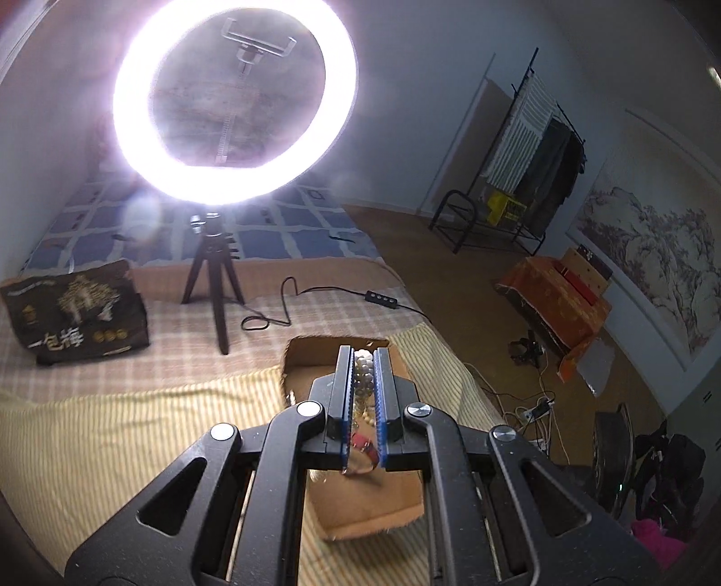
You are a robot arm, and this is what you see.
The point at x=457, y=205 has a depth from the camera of 2.18 m.
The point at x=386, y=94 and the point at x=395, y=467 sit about 1.89 m from each other.
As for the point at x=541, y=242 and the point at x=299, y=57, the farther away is the point at x=541, y=242.
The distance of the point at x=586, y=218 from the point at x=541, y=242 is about 0.68 m.
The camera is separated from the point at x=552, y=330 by 1.38 m.
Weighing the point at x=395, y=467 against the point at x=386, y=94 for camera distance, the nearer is the point at x=395, y=467.
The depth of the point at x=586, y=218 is 2.34 m.
